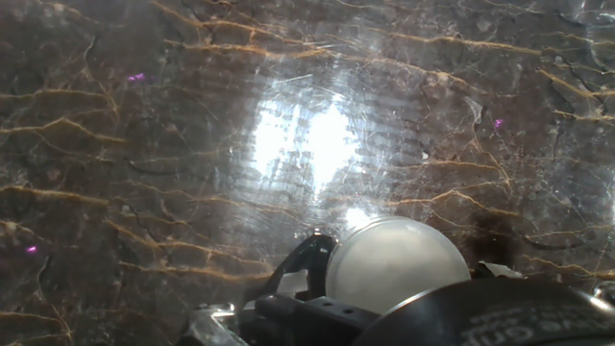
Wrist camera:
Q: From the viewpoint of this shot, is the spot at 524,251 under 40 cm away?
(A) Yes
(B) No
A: (A) Yes
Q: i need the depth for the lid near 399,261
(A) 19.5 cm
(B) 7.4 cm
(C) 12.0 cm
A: (A) 19.5 cm
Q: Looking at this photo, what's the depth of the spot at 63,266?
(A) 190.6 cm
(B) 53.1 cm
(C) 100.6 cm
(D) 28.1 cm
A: (D) 28.1 cm
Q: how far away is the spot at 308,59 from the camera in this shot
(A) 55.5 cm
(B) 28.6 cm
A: (B) 28.6 cm
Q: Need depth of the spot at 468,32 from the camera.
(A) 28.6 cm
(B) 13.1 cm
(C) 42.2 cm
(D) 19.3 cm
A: (A) 28.6 cm
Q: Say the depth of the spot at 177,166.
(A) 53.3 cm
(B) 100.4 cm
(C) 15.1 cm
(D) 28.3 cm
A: (D) 28.3 cm
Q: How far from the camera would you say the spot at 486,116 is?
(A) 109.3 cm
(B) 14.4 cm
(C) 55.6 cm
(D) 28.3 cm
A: (D) 28.3 cm
